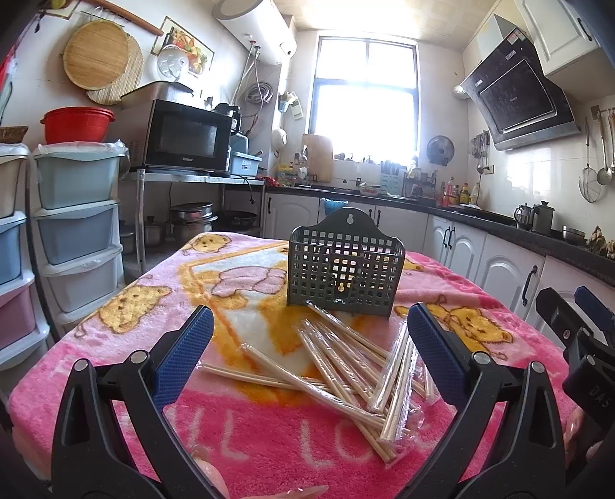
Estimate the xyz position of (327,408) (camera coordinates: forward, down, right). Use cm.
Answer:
(18.2, 15.3, 1.9)

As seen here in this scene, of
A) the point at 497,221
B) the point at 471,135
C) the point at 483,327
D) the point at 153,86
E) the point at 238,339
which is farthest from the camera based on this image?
the point at 471,135

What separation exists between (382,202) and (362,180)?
0.599m

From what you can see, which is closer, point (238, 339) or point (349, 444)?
point (349, 444)

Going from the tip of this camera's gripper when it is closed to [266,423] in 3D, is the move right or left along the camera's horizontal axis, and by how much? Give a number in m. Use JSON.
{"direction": "left", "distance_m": 0.034}

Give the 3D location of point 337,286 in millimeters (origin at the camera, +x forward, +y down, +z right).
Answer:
(367, 65, 48)

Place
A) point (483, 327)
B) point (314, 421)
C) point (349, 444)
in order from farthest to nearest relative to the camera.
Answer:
1. point (483, 327)
2. point (314, 421)
3. point (349, 444)

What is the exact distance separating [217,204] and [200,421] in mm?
1823

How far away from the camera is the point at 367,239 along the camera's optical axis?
41.1cm

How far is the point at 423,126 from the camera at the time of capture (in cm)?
193.2

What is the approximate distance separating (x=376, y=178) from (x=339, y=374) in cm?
213.9

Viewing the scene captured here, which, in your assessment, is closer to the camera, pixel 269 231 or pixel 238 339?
pixel 238 339

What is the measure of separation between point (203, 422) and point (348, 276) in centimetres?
28.3

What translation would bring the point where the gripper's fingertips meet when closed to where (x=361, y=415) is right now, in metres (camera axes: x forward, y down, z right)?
(0.030, 0.113, 0.047)

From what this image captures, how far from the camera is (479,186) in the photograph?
5.103 ft

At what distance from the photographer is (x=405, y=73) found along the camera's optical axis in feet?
6.353

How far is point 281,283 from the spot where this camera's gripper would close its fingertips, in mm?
335

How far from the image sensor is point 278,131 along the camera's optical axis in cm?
197.4

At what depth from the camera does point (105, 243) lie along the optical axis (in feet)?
1.897

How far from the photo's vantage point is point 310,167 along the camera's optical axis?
219.2cm

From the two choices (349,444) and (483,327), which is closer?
(349,444)

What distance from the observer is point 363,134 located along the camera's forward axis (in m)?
2.159

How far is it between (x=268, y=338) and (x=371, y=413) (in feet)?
0.538

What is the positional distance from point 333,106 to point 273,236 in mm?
1510

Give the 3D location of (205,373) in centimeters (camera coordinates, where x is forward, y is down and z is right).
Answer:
(20.5, 13.5, -10.7)

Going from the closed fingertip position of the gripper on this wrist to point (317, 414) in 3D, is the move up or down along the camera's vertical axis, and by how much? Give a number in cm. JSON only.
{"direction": "down", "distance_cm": 11.9}

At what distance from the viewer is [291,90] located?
2.091 meters
